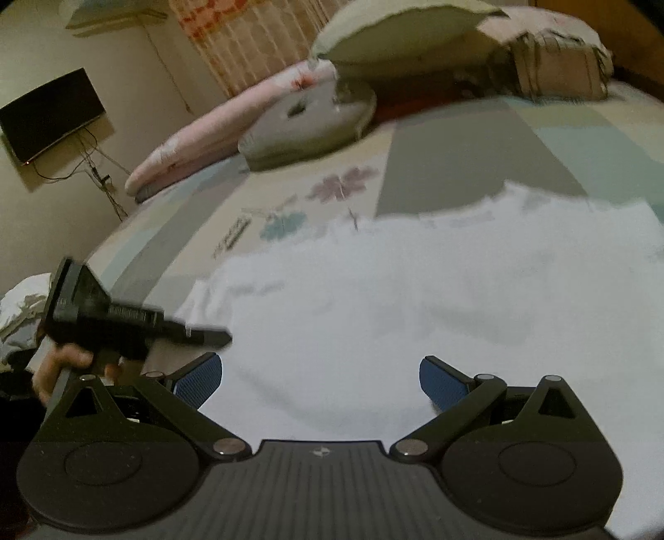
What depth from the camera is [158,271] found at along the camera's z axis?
1.622 feet

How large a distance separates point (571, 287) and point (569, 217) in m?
0.084

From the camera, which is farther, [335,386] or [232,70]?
[232,70]

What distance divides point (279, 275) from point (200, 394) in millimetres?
201

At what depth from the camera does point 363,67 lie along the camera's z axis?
0.619m

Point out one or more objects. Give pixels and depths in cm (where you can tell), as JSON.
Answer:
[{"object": "white shirt", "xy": [415, 299], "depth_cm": 21.3}, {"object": "grey ring cushion", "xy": [307, 124]}, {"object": "pink bolster", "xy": [199, 141], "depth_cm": 94.8}, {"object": "bed", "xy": [456, 158], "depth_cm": 36.6}, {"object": "pale pillow", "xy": [394, 37], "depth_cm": 47.7}]

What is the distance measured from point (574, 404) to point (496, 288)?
0.141m

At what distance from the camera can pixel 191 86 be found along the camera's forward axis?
2.198 meters

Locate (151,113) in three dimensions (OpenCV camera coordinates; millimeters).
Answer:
(-1325, -1343, 1869)

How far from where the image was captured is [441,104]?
560 millimetres

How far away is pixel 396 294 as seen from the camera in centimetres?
22.4

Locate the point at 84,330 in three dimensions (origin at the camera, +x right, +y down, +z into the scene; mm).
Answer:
(-217, 41, 220)

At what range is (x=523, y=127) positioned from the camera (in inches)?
14.36

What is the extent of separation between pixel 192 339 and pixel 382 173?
0.331 meters

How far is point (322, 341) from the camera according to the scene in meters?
0.222

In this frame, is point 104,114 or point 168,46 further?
point 168,46

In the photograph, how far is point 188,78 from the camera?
2.152 m

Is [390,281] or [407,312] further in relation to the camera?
[390,281]
